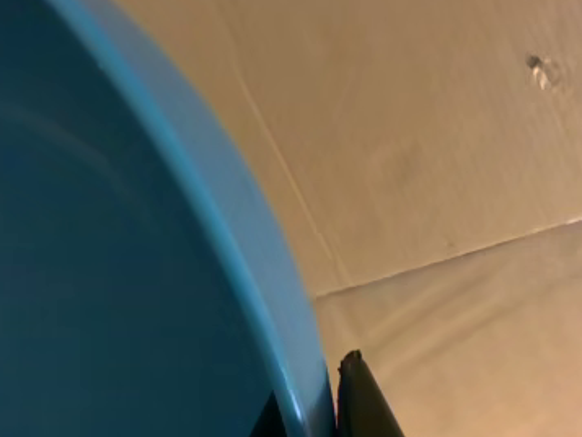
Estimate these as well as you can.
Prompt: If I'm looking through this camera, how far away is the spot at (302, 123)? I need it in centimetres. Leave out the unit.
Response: 40.4

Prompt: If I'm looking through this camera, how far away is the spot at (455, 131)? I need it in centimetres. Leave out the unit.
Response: 37.2

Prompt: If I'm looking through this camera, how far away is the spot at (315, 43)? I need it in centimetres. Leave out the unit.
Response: 37.8

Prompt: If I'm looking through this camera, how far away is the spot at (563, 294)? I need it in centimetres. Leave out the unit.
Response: 39.6

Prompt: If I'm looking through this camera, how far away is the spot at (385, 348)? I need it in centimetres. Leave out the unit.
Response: 46.2

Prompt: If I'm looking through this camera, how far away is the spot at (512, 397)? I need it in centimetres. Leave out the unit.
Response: 44.3

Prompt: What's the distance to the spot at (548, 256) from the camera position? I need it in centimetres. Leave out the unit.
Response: 38.8

